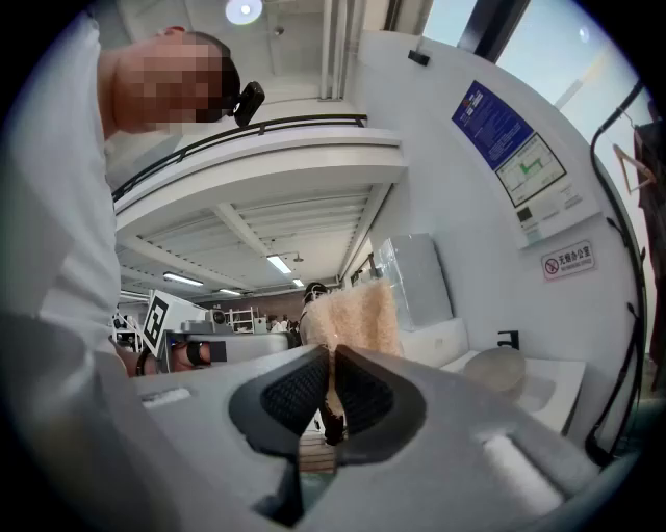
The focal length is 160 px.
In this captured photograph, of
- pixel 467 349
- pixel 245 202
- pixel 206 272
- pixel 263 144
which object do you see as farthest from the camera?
pixel 206 272

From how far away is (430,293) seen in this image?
39.12 inches

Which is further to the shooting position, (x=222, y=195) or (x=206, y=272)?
(x=206, y=272)

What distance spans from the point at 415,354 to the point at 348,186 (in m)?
1.87

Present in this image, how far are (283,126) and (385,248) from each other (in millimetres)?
2039

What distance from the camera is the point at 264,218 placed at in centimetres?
215.2

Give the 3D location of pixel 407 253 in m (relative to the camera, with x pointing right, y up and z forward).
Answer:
(0.530, 0.089, 1.074)

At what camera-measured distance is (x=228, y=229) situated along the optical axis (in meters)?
2.17

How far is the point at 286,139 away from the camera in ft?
3.83

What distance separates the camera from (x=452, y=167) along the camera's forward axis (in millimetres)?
792

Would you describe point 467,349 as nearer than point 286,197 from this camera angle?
Yes

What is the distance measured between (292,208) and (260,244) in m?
1.12

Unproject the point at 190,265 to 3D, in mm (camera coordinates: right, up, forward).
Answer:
(-3360, -5, 2958)

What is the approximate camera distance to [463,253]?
0.86 metres

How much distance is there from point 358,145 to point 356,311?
169.1 centimetres

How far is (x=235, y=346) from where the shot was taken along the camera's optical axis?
122 millimetres

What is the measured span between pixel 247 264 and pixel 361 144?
3.50 metres

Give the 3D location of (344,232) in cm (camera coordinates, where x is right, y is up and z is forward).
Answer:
(21.6, 64.4, 301.5)

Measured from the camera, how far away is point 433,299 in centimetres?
98.1

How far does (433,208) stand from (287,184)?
1.26 meters

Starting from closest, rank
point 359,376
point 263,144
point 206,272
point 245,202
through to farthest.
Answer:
point 359,376
point 263,144
point 245,202
point 206,272

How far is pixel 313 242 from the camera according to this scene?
10.519ft

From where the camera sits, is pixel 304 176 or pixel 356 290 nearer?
pixel 356 290
